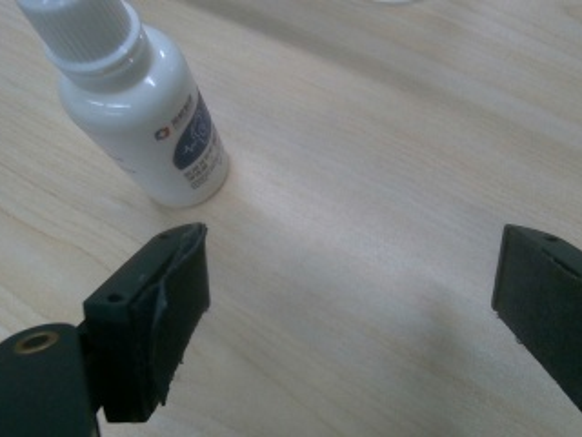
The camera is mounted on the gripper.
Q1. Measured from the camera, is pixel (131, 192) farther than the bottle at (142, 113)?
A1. Yes

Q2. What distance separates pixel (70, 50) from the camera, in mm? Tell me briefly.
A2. From the viewpoint of this photo, pixel (70, 50) is 80 millimeters away.

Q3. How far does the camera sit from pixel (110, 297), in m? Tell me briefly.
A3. Pixel (110, 297) lies at roughly 0.066 meters from the camera.

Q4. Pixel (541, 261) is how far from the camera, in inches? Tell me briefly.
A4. The distance from the camera to pixel (541, 261) is 3.0 inches.

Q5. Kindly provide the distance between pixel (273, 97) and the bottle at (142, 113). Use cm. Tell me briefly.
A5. Pixel (273, 97) and the bottle at (142, 113) are 6.7 centimeters apart.

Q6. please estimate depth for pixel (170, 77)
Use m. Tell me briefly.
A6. From the viewpoint of this photo, pixel (170, 77) is 0.094 meters away.

